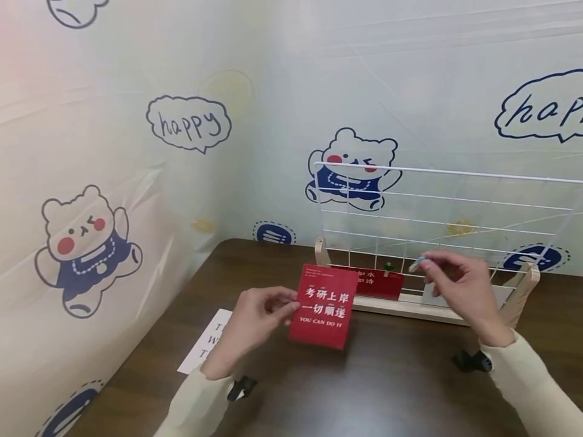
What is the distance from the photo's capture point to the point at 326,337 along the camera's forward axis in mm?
461

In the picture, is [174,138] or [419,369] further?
[174,138]

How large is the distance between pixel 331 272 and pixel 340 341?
125 millimetres

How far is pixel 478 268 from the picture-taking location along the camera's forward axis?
0.337m

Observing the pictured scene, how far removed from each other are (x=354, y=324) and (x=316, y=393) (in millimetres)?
144

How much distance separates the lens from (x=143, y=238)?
0.665 meters

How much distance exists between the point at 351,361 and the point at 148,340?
427 millimetres

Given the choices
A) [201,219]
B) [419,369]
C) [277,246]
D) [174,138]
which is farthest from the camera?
[277,246]

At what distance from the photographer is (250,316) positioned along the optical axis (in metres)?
0.416

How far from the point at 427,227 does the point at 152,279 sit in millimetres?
619

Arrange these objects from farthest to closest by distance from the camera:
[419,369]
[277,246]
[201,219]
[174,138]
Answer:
[277,246] > [201,219] > [174,138] > [419,369]

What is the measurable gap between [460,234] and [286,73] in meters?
0.496

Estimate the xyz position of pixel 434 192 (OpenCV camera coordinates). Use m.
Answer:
(0.286, -0.058, 0.531)

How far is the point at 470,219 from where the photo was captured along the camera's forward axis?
547mm

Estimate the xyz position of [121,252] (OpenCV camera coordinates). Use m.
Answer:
(-0.320, 0.074, 0.613)

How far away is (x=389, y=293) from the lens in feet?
1.849

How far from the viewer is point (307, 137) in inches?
21.13

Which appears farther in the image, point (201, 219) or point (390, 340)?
point (201, 219)

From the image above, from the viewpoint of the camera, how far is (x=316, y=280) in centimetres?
46.5

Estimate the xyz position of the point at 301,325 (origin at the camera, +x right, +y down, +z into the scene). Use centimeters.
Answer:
(1.8, 19.5, 47.1)

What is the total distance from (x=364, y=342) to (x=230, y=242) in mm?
514

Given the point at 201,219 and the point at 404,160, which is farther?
the point at 201,219

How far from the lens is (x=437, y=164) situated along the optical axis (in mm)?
479
